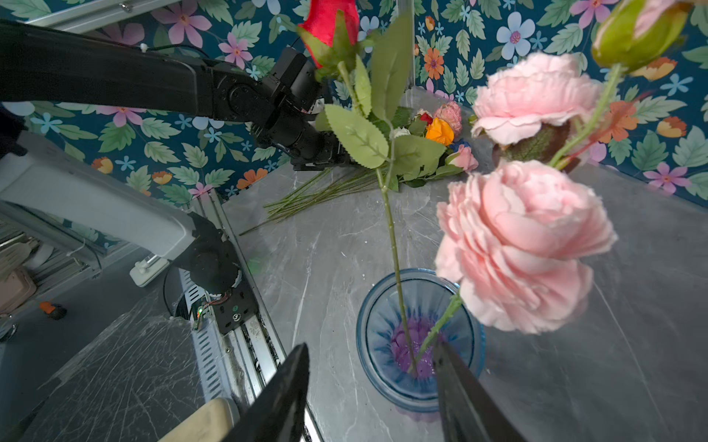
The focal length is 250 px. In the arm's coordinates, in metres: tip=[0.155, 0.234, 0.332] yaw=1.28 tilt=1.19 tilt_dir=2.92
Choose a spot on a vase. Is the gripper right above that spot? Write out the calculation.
Vase: at (411, 392)
Where the gripper would land: (396, 394)
Gap right in the image ≈ 0.011 m
Gap up in the image ≈ 0.002 m
Image right, in the arm's axes = (cos(yaw), sin(yaw)) = (cos(1.28), sin(1.28)) = (0.287, 0.958)
Image up, in the arm's axes = (-sin(yaw), cos(yaw)) = (-0.958, 0.287)
Move = gap right × image right + gap up × image up = 0.011 × (0.287, 0.958) + 0.002 × (-0.958, 0.287) = (0.001, 0.011) m
New position = tip + move = (0.155, 0.234) + (0.001, 0.011) = (0.156, 0.245) m
Distance to move = √(0.001² + 0.011²) = 0.011 m
Lined up (within 0.02 m)? 0.011 < 0.02, so yes
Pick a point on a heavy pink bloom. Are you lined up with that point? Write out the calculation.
Heavy pink bloom: at (522, 220)
Where the gripper would land: (396, 394)
Gap right in the image ≈ 0.066 m
Gap up in the image ≈ 0.040 m
Image right, in the arm's axes = (cos(yaw), sin(yaw)) = (cos(1.28), sin(1.28)) = (0.287, 0.958)
Image up, in the arm's axes = (-sin(yaw), cos(yaw)) = (-0.958, 0.287)
Move = gap right × image right + gap up × image up = 0.066 × (0.287, 0.958) + 0.040 × (-0.958, 0.287) = (-0.019, 0.075) m
New position = tip + move = (0.155, 0.234) + (-0.019, 0.075) = (0.136, 0.309) m
Distance to move = √((-0.019)² + 0.075²) = 0.077 m
Lined up (within 0.02 m)? 0.077 ≥ 0.02, so no
